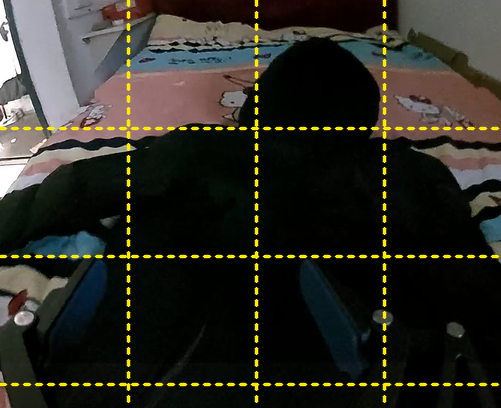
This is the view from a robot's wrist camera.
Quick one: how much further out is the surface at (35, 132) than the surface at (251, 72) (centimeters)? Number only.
78.6
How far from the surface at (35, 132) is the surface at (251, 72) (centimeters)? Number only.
182.7
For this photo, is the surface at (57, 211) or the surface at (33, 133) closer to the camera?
surface at (57, 211)
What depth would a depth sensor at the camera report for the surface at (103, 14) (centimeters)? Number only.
118.0
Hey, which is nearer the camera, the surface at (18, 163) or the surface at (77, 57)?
surface at (77, 57)
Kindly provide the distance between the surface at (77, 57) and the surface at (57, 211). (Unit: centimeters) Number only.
117.5
